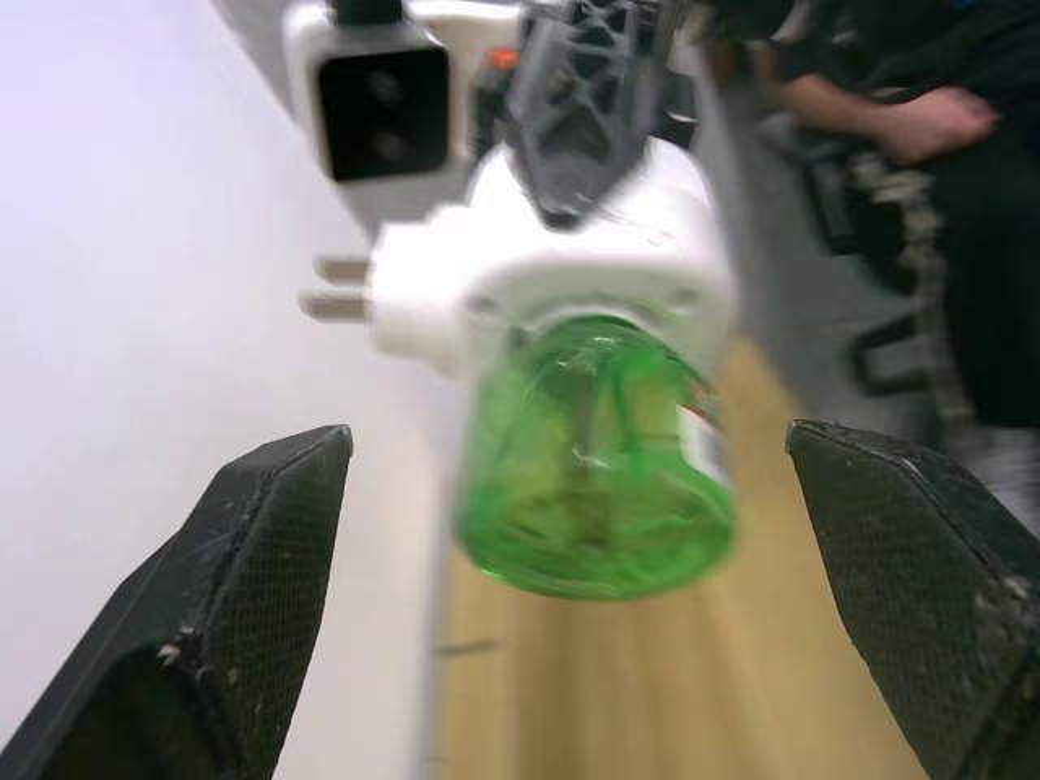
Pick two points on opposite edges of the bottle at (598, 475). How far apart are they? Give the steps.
Actual size ≈ 4.7 cm
Edge pixels: (598, 317), (598, 600)
Apparent size = 600 - 317 = 283 px
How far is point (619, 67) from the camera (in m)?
0.128
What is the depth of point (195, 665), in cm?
5.8
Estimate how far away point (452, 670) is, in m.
0.481
